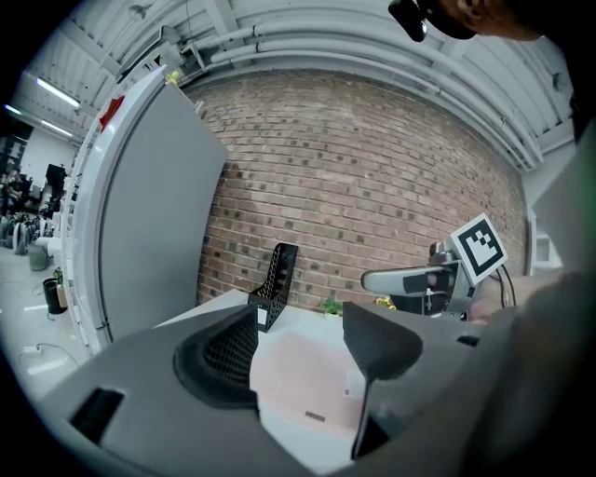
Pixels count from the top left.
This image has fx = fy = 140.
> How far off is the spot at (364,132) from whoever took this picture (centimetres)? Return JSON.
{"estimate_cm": 68.5}
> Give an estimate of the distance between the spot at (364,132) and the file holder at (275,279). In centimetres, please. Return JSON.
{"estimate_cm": 97.9}
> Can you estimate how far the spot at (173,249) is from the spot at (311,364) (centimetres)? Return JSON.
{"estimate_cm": 66.3}
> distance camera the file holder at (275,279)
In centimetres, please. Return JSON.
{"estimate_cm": 66.8}
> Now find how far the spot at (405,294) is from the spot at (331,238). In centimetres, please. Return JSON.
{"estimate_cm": 54.5}
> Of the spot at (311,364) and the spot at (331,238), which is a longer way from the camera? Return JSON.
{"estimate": "spot at (331,238)"}
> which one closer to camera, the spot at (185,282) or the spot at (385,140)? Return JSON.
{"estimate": "spot at (185,282)"}
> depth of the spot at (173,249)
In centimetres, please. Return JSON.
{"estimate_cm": 47.5}
